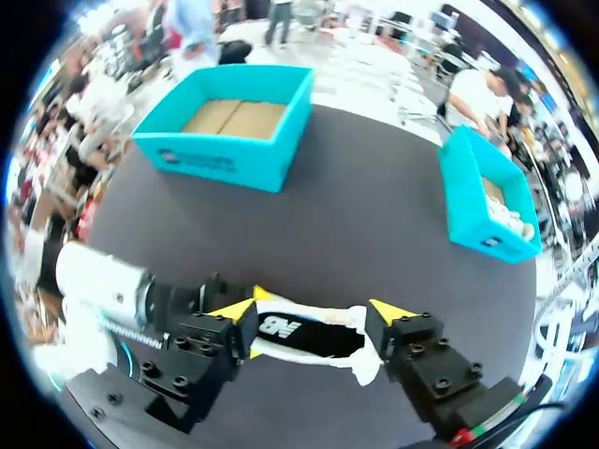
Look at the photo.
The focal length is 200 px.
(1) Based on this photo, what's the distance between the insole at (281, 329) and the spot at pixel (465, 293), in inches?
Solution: about 16.9 inches
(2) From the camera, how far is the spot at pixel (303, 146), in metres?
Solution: about 0.439 metres
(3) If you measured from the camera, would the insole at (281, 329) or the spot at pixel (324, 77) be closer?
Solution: the insole at (281, 329)
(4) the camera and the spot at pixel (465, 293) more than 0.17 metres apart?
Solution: yes
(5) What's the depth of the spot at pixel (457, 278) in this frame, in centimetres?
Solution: about 36.7 centimetres
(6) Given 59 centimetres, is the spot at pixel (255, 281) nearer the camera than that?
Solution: yes
